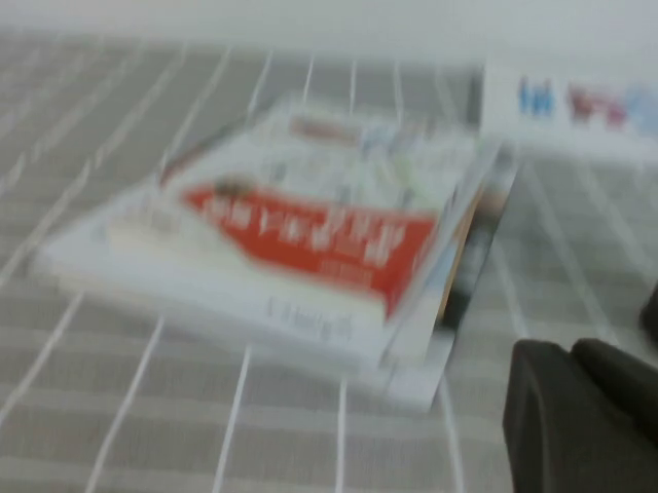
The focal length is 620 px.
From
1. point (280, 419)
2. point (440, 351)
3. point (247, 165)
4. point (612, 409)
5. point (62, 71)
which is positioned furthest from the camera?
point (62, 71)

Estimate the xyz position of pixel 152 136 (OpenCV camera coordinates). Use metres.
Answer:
(-0.143, -0.101, 0.529)

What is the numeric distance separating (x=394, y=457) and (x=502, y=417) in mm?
58

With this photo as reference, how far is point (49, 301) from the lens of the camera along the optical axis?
34.2 cm

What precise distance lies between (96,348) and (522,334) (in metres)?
0.223

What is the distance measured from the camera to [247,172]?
41.7 centimetres

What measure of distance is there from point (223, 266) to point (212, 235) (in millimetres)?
26

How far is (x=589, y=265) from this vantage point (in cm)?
39.8

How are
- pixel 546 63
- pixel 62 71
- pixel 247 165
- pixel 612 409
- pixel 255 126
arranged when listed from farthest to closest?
pixel 546 63, pixel 62 71, pixel 255 126, pixel 247 165, pixel 612 409

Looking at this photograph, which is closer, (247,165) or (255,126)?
(247,165)

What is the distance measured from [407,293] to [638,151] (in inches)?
12.82

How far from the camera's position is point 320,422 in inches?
11.09

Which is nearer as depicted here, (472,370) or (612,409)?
(612,409)

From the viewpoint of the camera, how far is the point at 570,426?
8.1 centimetres

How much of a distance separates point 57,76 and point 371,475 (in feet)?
1.782

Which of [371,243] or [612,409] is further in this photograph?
[371,243]

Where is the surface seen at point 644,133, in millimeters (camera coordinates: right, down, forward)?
(291, -110, 568)

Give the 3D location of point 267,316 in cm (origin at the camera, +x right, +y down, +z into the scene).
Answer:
(-2.8, 3.2, 31.8)

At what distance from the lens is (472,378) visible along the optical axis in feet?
1.010

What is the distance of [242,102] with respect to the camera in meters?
0.601

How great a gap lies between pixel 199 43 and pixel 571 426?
74.1 cm

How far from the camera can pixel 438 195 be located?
39.8cm

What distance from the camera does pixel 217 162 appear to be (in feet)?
1.401
